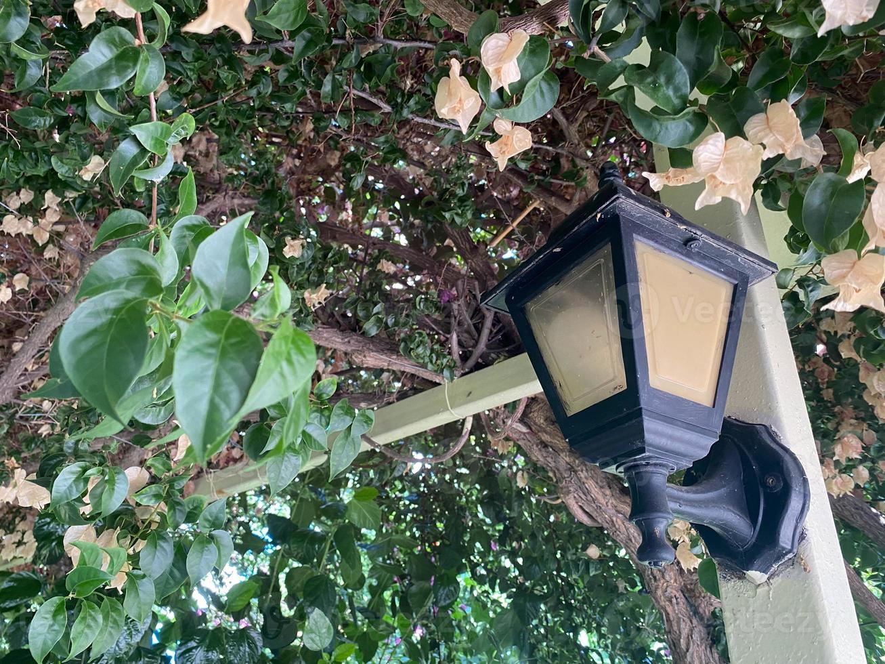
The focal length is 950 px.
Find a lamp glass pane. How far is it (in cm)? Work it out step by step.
Pixel: (581, 333)
Opposite edges: (579, 264), (581, 409)
Apparent span = sqrt((581 - 579)^2 + (409 - 264)^2) = 145 px
Real span: about 10.9 cm
Depth = focal length * real span / apparent span = 950 * 10.9 / 145 = 71.4 cm
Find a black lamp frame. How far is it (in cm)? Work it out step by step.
Pixel: (642, 407)
Opposite edges: (602, 170), (730, 563)
Apparent span = sqrt((730 - 602)^2 + (563 - 170)^2) = 413 px
Real span: about 29.9 cm
Depth = focal length * real span / apparent span = 950 * 29.9 / 413 = 68.8 cm
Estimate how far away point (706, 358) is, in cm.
71.3
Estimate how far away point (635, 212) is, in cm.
68.6
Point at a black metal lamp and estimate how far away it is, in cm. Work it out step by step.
Pixel: (656, 372)
Opposite edges: (574, 213), (758, 570)
Apparent span = sqrt((758 - 574)^2 + (570 - 213)^2) = 402 px
Real span: about 30.0 cm
Depth = focal length * real span / apparent span = 950 * 30.0 / 402 = 70.9 cm
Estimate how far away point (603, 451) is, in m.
0.693
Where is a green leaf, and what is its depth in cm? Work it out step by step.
Pixel: (213, 377)
Opposite edges: (198, 459), (227, 314)
Apparent span = sqrt((227 - 198)^2 + (459 - 314)^2) = 148 px
Real span: about 6.4 cm
Depth = focal length * real span / apparent span = 950 * 6.4 / 148 = 41.1 cm
